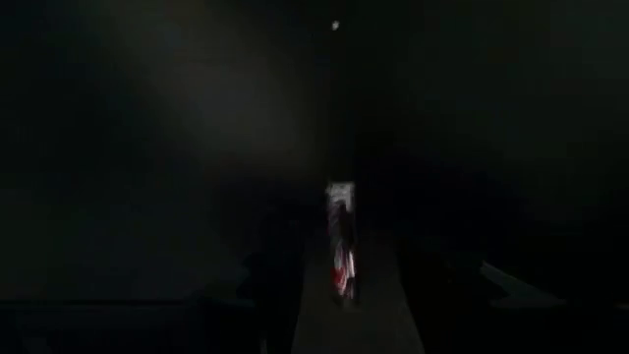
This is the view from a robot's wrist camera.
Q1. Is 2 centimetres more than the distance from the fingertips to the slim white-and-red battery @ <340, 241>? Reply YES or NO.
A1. YES

